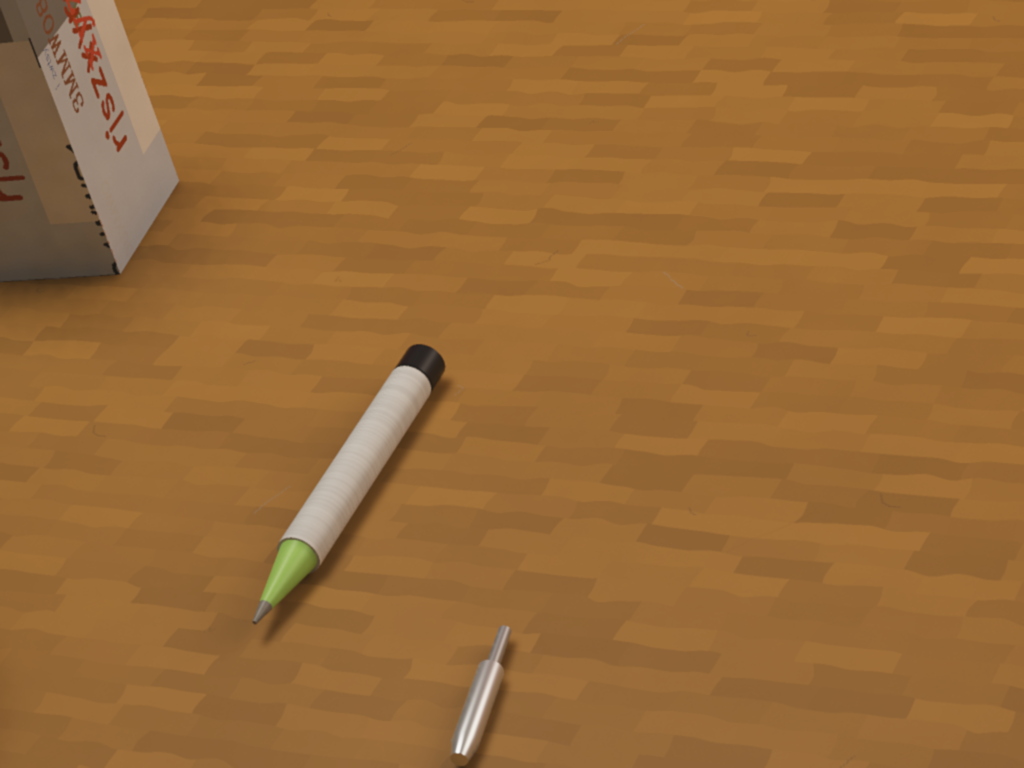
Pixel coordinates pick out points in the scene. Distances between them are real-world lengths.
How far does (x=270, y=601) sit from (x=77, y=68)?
0.879 ft

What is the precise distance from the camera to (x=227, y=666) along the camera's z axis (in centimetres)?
93.4

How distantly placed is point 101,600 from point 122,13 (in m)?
0.421

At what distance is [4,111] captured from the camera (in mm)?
1112

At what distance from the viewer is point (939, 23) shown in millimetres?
1146

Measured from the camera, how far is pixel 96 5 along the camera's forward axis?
1.136m

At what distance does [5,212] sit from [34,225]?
1.2 cm

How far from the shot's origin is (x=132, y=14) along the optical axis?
1.327 m

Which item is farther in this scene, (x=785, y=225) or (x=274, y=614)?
(x=785, y=225)

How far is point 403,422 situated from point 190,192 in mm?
218

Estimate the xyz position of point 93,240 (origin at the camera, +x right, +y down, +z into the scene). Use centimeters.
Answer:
(-15.4, -5.3, 113.8)

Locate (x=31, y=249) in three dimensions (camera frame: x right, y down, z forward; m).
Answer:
(-0.178, -0.050, 1.148)

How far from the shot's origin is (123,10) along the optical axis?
1.332 meters

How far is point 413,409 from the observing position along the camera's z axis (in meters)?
1.009

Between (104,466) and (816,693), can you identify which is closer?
(816,693)

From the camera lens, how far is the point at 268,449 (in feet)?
3.363

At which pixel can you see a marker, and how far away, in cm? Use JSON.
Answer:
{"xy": [352, 473], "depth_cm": 97.8}

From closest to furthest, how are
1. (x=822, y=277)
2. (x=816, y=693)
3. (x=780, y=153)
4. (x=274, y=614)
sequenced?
1. (x=816, y=693)
2. (x=274, y=614)
3. (x=822, y=277)
4. (x=780, y=153)
